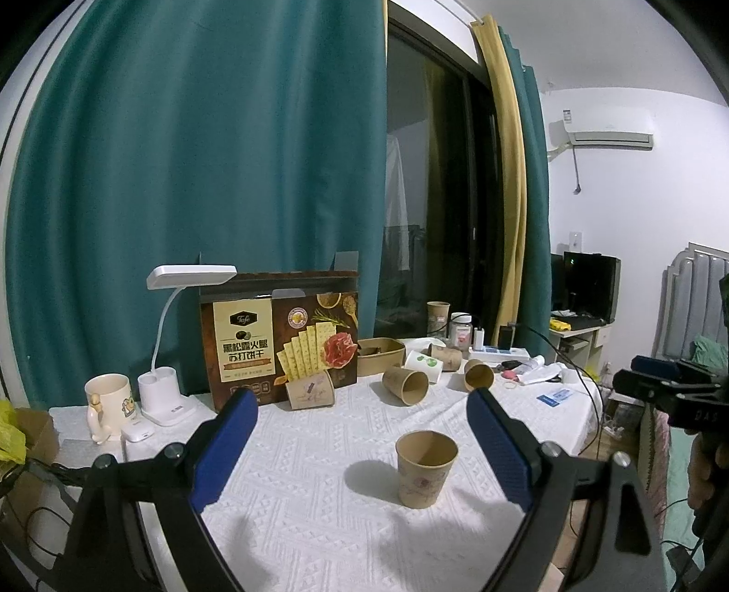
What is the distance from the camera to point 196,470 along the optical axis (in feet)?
0.19

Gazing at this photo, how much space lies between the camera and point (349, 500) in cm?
28.5

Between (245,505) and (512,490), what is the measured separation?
1.093ft

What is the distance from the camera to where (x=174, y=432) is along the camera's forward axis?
36.5 cm

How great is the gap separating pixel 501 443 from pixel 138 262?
608 mm

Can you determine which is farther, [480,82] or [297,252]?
[480,82]

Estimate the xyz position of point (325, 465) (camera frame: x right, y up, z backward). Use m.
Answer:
(-0.055, -0.242, -0.352)

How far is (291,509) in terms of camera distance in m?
0.26

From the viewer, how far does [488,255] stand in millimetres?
1270

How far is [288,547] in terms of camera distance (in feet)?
0.66

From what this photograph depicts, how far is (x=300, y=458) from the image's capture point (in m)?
0.36

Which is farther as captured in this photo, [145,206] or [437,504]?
[145,206]

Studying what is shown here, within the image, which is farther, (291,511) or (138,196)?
(138,196)

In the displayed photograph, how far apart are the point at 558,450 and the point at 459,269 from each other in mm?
1379

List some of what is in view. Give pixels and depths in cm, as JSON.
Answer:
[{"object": "brown paper cup", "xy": [425, 468], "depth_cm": 25.0}]

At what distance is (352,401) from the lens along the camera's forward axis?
55.1 centimetres

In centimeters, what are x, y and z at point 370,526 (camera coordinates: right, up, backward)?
(0.7, -25.9, -24.3)

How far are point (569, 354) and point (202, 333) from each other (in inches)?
62.25
